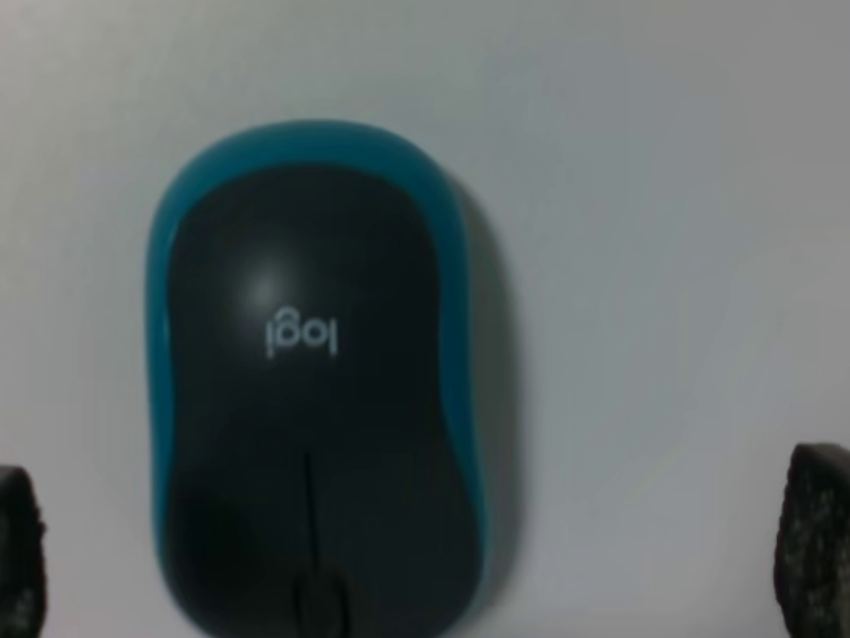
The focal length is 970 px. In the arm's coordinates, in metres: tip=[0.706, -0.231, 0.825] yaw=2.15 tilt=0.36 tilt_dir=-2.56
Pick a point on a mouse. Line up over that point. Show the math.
Mouse: at (315, 385)
Where the gripper would land: (395, 468)
Offset right in the picture ≈ -0.012 m
Offset up in the picture ≈ 0.013 m
Picture right, in the arm's axes = (cos(yaw), sin(yaw)) = (cos(2.15), sin(2.15)) = (-0.547, 0.837)
Picture up, in the arm's axes = (-sin(yaw), cos(yaw)) = (-0.837, -0.547)
Move = offset right · picture right + offset up · picture up = -0.012 · (-0.547, 0.837) + 0.013 · (-0.837, -0.547) = (-0.004, -0.017) m
New position = tip + move = (0.706, -0.231) + (-0.004, -0.017) = (0.702, -0.248) m
Distance to move = √((-0.004)² + (-0.017)²) = 0.017 m
Lined up before the move (within 0.02 m)? 0.017 < 0.02, so yes
